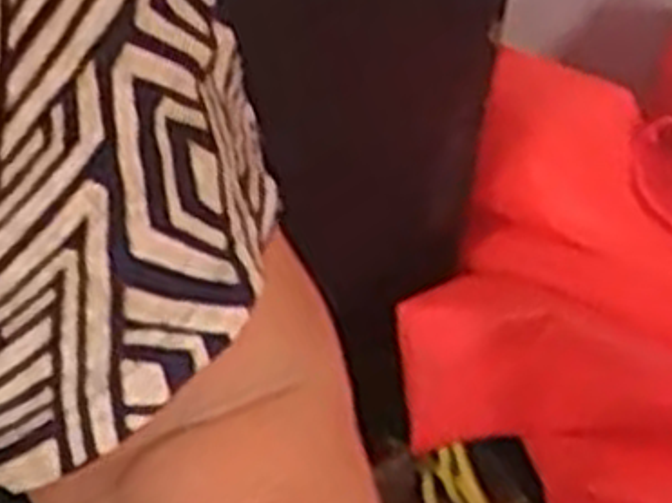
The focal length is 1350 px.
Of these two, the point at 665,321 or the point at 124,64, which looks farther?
the point at 665,321

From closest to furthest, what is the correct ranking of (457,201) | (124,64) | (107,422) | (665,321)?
1. (124,64)
2. (107,422)
3. (665,321)
4. (457,201)

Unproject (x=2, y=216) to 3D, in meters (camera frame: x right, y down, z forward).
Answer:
(-0.056, -0.006, 0.234)

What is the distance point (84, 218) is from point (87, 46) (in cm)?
3.0

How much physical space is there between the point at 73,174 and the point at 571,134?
2.123 feet

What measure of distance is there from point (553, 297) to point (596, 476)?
10.4 cm

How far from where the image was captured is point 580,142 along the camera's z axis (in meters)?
0.861

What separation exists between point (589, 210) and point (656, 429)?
0.167 metres

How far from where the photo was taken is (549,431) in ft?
2.504

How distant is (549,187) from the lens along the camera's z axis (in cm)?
82.6

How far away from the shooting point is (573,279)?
0.776 metres

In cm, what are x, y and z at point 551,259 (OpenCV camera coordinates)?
(12.8, 0.5, 79.4)

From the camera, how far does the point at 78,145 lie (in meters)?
0.240

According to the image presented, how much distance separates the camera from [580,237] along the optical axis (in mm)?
792

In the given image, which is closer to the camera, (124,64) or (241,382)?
(124,64)

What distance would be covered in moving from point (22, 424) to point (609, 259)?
1.800 feet

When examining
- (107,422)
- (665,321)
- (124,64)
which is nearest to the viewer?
(124,64)

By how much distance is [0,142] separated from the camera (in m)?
0.229

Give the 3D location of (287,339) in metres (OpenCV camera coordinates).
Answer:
(-0.011, 0.020, 0.312)

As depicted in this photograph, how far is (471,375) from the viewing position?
794 millimetres

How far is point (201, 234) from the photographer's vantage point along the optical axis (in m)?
0.267

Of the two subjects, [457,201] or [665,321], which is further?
[457,201]
